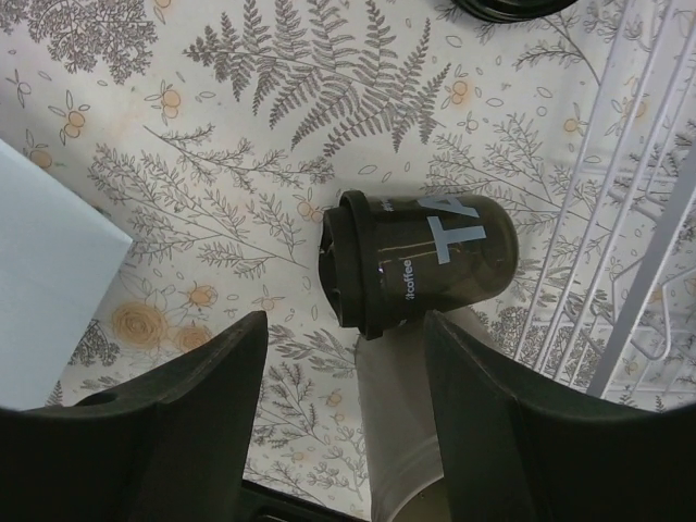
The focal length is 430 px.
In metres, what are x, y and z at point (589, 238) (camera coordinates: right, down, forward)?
(0.175, -0.020, 0.307)

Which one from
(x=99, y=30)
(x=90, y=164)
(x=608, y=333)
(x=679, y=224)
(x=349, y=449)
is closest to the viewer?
(x=679, y=224)

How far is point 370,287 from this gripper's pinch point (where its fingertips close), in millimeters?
71

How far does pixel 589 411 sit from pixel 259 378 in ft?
0.34

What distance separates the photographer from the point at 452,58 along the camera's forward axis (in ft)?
0.85

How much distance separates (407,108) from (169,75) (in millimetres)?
146

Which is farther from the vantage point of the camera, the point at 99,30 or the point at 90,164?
the point at 90,164

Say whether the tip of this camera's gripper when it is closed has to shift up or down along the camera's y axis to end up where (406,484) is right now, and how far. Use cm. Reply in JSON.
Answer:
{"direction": "down", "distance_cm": 7.5}

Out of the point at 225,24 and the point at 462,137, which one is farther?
the point at 462,137

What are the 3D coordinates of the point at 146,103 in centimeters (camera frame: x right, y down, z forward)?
(-12.4, -9.9, 26.0)

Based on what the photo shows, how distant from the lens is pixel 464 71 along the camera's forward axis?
26.2 cm

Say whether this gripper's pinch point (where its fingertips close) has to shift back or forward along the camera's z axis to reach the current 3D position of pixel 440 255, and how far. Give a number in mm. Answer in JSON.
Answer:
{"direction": "forward", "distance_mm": 77}

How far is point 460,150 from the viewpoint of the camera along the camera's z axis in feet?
0.92

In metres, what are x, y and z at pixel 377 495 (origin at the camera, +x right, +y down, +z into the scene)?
(0.014, 0.107, 0.197)

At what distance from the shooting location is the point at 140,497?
0.211ft

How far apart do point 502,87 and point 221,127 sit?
0.18 metres

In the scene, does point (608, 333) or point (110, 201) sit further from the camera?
point (608, 333)

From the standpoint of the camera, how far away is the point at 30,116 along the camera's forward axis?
0.852ft

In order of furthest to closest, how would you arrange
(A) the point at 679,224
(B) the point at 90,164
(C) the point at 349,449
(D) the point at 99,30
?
1. (C) the point at 349,449
2. (B) the point at 90,164
3. (D) the point at 99,30
4. (A) the point at 679,224

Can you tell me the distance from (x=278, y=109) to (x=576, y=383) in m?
0.32

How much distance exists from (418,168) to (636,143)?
148mm

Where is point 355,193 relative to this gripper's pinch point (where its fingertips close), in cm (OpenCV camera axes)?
(0.5, -6.0, 9.2)

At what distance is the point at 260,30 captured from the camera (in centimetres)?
24.8

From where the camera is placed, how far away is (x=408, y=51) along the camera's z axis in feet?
0.84

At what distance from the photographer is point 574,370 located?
0.35 metres

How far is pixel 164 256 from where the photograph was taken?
0.30 meters

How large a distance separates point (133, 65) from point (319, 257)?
0.16 m
